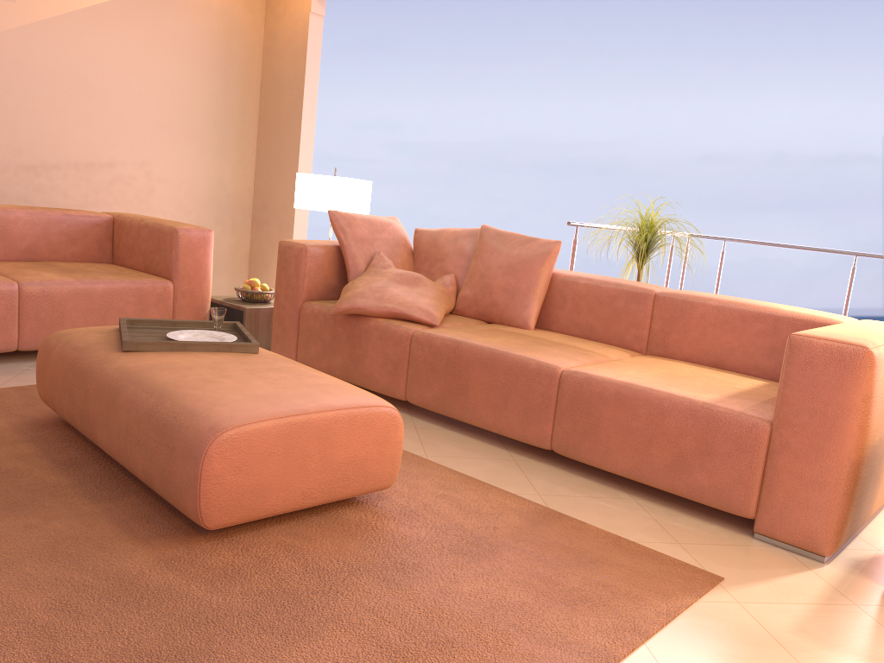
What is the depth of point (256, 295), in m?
4.301
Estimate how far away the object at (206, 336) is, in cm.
271.3
